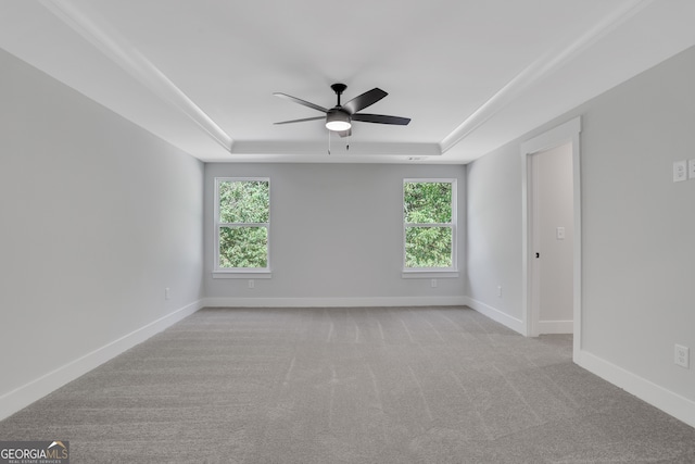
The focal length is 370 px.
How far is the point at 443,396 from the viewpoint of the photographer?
2.52m

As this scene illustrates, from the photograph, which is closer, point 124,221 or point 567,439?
point 567,439

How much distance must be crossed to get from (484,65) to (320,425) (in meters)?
2.71

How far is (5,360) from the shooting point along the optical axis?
2.24 m

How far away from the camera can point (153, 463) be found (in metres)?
1.77

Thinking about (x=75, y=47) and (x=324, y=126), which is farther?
(x=324, y=126)

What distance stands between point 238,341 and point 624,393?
3.29 meters

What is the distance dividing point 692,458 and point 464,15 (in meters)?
2.58

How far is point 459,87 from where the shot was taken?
3.20 meters

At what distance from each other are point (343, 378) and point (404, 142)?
11.1ft

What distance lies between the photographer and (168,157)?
4516 millimetres

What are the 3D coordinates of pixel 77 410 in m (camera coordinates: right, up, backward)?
(-1.67, -1.11, -2.31)

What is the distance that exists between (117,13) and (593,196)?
3537mm

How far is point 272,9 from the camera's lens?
6.90ft

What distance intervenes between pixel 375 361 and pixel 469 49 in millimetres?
2541

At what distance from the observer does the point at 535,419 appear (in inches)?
86.0

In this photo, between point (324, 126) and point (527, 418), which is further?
point (324, 126)

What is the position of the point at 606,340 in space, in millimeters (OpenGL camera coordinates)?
(1993, -835, -2869)

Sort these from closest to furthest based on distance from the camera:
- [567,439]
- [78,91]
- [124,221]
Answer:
1. [567,439]
2. [78,91]
3. [124,221]

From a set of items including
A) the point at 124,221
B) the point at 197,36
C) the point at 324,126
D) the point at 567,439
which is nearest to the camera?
the point at 567,439

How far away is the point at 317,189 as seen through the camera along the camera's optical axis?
579 cm

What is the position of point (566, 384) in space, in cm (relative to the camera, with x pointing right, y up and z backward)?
(160, -111, -273)

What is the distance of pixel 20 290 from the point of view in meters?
2.36
